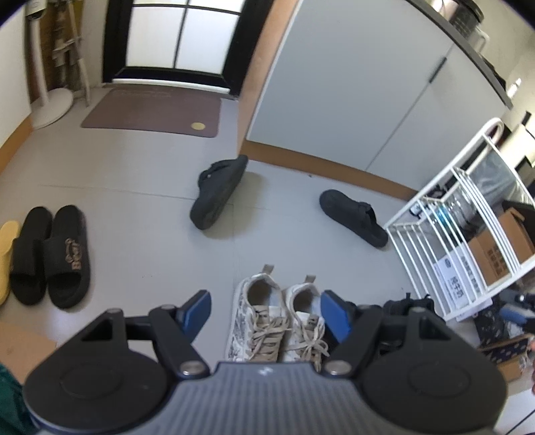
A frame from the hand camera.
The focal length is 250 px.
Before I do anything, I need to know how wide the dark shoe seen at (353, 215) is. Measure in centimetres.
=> My estimate is 10.6 cm.
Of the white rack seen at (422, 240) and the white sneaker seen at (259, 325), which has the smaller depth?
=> The white sneaker sits closer.
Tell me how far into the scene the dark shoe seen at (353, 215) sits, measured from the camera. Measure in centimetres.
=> 78.1 cm or so.
